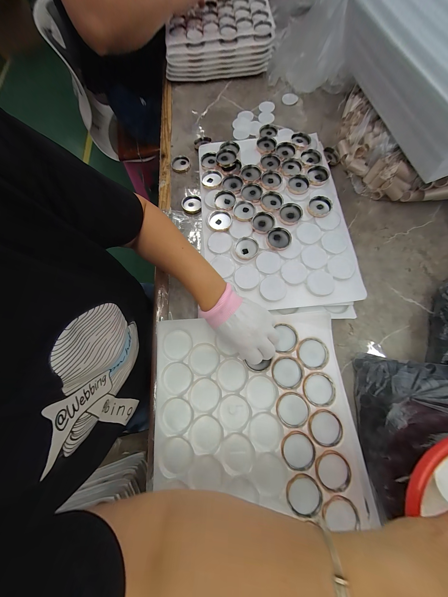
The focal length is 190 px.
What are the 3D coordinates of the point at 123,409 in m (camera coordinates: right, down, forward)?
(-0.153, 0.169, 0.288)

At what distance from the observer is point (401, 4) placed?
461 mm

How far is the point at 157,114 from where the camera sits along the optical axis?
660 millimetres

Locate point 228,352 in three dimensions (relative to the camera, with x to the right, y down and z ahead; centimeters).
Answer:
(0.8, 9.6, 33.4)

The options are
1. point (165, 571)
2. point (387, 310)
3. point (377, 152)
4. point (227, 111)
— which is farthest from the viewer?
point (227, 111)

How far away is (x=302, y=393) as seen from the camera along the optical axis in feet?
1.01

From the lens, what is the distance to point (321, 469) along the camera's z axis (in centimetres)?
28.2

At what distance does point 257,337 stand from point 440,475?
0.25 meters

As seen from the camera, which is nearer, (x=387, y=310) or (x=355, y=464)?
(x=355, y=464)

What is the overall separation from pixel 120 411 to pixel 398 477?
1.310 ft

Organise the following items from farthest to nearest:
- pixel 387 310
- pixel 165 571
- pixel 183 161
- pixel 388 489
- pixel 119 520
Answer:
1. pixel 183 161
2. pixel 387 310
3. pixel 388 489
4. pixel 119 520
5. pixel 165 571

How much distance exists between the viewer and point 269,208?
0.41 m

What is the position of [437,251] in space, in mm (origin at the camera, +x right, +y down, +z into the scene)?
(459, -102, 406)

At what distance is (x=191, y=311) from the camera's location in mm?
387

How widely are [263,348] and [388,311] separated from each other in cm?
28.7

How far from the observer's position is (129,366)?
0.29 meters

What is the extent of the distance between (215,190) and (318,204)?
0.760ft

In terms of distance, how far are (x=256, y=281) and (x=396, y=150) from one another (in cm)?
39.5

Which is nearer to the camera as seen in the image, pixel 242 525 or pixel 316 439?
pixel 242 525

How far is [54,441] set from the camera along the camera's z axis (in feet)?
0.57

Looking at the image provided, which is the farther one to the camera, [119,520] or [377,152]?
[377,152]

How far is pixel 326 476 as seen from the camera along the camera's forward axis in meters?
0.28

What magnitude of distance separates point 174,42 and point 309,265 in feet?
2.50
